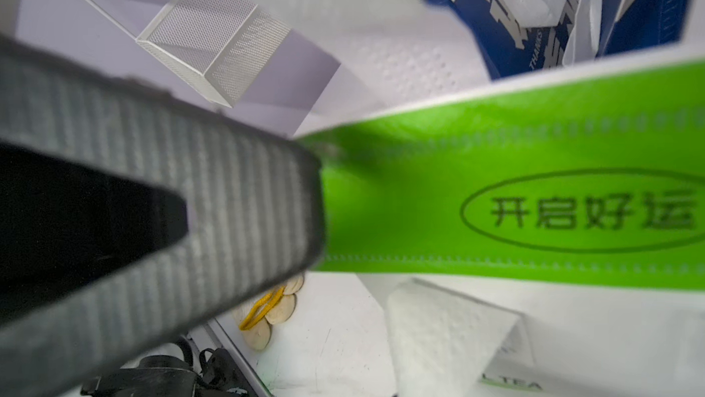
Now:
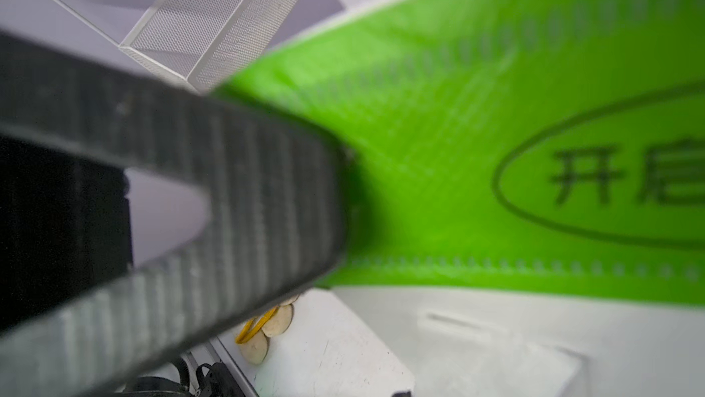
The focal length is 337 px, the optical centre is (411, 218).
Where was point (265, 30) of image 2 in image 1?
[278, 32]
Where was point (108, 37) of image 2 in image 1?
[127, 31]
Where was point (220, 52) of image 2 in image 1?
[236, 51]
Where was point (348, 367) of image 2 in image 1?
[349, 353]
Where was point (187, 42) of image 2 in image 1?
[201, 39]
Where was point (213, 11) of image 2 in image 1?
[227, 11]
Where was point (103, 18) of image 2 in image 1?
[122, 13]
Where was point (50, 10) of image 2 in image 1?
[72, 3]
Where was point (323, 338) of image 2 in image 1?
[325, 326]
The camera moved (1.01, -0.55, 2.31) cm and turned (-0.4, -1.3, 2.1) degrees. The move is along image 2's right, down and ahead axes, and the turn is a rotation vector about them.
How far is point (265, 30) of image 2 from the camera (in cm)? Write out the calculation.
Same point in image 1: (278, 32)
Lens distortion: small, but non-square pixels can throw off triangulation
Depth ~ 42.0 cm
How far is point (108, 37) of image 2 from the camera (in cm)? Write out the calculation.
Same point in image 1: (127, 31)
Lens distortion: small, but non-square pixels can throw off triangulation
Depth ~ 41.2 cm
